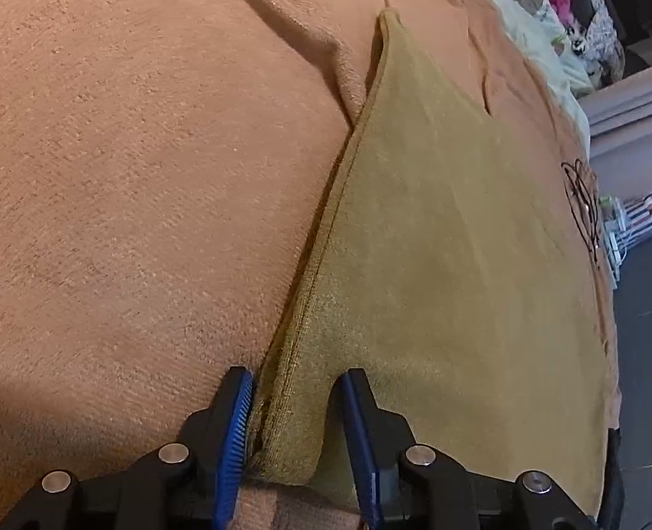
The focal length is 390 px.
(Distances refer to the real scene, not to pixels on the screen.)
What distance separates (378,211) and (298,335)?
0.075 meters

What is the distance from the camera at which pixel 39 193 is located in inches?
3.55

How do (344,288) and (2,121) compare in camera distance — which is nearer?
(2,121)

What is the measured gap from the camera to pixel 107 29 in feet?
0.377

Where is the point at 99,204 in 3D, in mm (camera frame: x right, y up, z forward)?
(-68, 19, 104)

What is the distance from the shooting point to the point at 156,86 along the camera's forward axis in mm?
127

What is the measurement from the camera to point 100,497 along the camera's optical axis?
5.7 cm

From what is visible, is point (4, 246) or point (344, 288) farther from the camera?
point (344, 288)

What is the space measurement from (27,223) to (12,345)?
1.35 inches

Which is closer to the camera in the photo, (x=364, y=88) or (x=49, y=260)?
(x=49, y=260)

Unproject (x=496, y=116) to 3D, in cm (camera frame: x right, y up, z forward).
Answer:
(21.4, 18.3, 43.2)

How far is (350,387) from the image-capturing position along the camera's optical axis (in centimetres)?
10.8

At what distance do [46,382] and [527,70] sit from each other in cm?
95.8

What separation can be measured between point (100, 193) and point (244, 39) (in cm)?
11.2

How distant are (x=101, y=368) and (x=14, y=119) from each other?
3.19 inches

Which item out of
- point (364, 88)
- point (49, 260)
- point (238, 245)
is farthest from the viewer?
point (364, 88)

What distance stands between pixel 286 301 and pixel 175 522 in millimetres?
92

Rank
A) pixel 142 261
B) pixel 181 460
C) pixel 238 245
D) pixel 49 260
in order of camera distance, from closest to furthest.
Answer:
pixel 181 460
pixel 49 260
pixel 142 261
pixel 238 245

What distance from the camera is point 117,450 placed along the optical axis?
8.6cm

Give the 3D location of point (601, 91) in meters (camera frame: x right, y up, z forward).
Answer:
(1.182, 0.730, 1.246)

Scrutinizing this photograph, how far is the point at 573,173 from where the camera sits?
0.767 m

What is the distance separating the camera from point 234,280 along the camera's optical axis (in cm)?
13.2

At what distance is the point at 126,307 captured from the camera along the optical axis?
0.338 feet
